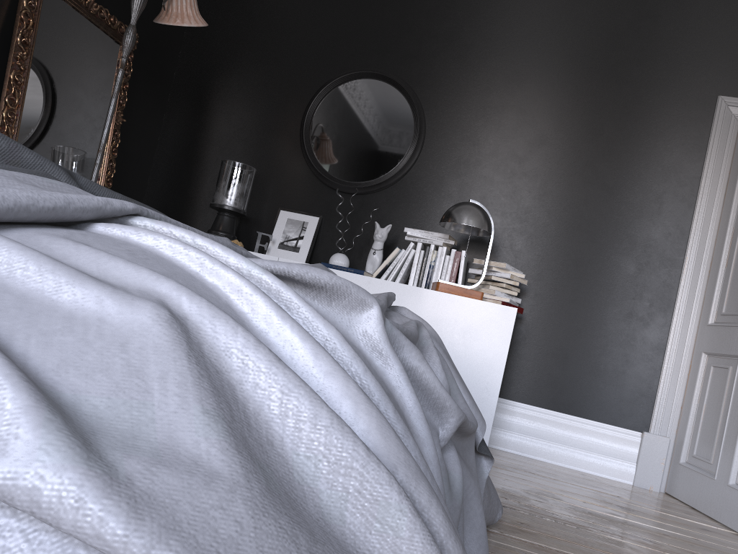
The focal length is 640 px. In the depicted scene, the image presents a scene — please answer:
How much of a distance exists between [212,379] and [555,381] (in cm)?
384

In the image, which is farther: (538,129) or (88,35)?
(538,129)

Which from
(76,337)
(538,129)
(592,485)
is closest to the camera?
(76,337)

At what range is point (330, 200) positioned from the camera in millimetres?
4611

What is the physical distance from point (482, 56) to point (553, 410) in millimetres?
2469

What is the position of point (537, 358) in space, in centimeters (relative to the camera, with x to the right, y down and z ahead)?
(110, 45, 419)

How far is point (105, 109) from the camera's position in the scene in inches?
166

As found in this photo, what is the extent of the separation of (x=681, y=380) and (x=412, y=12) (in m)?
3.10

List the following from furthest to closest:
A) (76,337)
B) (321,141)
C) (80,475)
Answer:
(321,141), (76,337), (80,475)

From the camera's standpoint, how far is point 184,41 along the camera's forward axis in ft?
16.4

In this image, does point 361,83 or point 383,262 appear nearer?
point 383,262

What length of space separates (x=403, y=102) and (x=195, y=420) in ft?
13.9

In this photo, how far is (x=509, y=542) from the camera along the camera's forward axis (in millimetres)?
2175

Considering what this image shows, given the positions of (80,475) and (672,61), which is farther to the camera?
(672,61)

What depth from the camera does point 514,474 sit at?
3430 mm

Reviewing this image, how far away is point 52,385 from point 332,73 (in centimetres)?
451

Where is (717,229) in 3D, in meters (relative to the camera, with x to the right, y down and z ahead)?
(2.20, -0.38, 4.03)

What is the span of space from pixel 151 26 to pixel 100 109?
87 cm

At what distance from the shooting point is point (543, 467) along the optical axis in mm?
3870

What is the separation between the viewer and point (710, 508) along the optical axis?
3.46m

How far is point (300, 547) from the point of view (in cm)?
54

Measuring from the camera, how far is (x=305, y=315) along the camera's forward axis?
0.91 m

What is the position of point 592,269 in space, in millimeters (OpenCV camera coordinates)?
(1457, -133, 4173)
